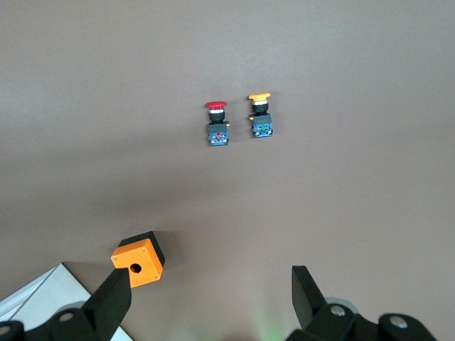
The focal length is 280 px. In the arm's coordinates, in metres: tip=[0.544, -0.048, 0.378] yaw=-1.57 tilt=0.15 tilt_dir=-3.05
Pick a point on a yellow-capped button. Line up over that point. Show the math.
Yellow-capped button: at (257, 97)
Spot straight below the gripper: (218, 151)
Gap right in the image ≈ 0.070 m
Gap up in the image ≈ 0.100 m
Image right, in the arm's axes = (cos(yaw), sin(yaw)) = (cos(-1.57), sin(-1.57)) = (0.001, -1.000)
Image up, in the arm's axes = (-sin(yaw), cos(yaw)) = (1.000, 0.001)
Move = gap right × image right + gap up × image up = 0.070 × (0.001, -1.000) + 0.100 × (1.000, 0.001) = (0.100, -0.070) m
Goal = tip + move = (0.544, -0.048) + (0.100, -0.070) = (0.644, -0.118) m
Length of the move = √(0.100² + (-0.070)²) = 0.122 m
Lined up already (within 0.02 m)? 0.122 ≥ 0.02, so no
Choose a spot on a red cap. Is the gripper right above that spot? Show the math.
Red cap: at (214, 106)
Spot straight below the gripper: (218, 151)
Gap right in the image ≈ -0.005 m
Gap up in the image ≈ 0.086 m
Image right, in the arm's axes = (cos(yaw), sin(yaw)) = (cos(-1.57), sin(-1.57)) = (0.001, -1.000)
Image up, in the arm's axes = (-sin(yaw), cos(yaw)) = (1.000, 0.001)
Move = gap right × image right + gap up × image up = -0.005 × (0.001, -1.000) + 0.086 × (1.000, 0.001) = (0.086, 0.005) m
Goal = tip + move = (0.544, -0.048) + (0.086, 0.005) = (0.630, -0.043) m
Length of the move = √(0.086² + 0.005²) = 0.086 m
Lined up (within 0.02 m)? 0.086 ≥ 0.02, so no
